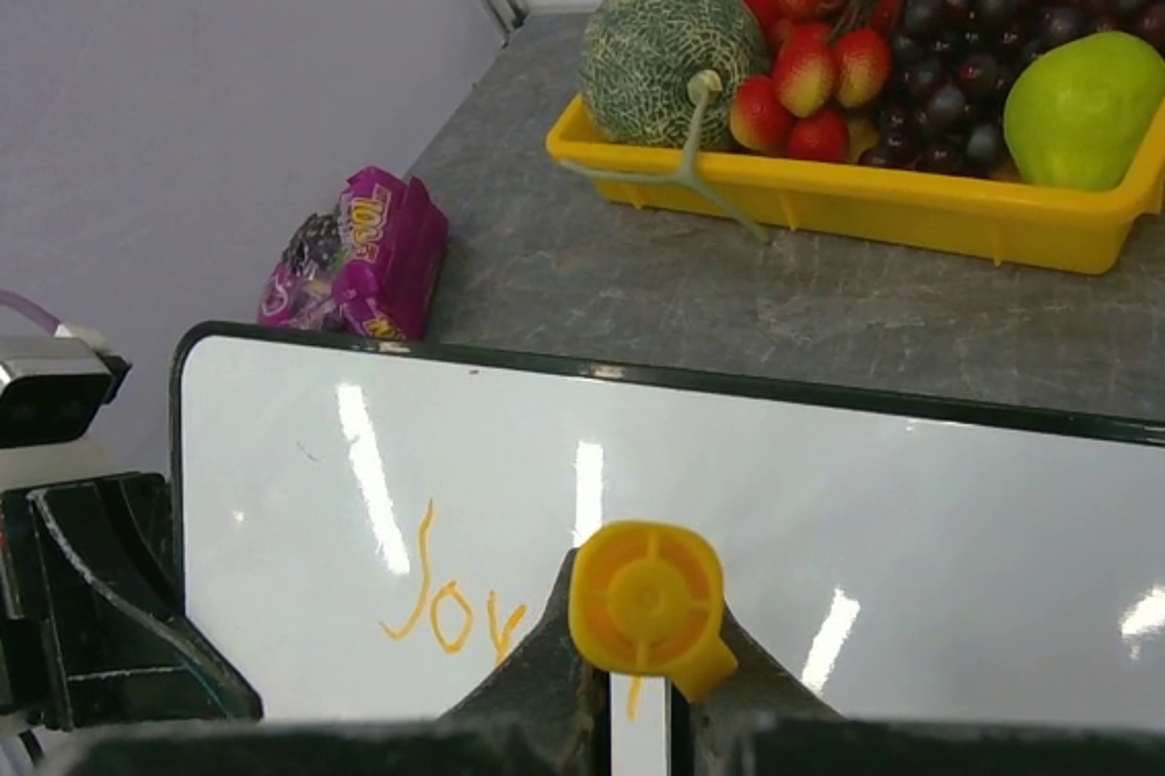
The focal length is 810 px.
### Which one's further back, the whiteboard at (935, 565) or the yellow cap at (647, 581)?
the whiteboard

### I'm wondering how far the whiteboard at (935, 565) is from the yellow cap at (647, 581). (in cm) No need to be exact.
14 cm

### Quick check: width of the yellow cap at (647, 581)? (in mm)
16 mm

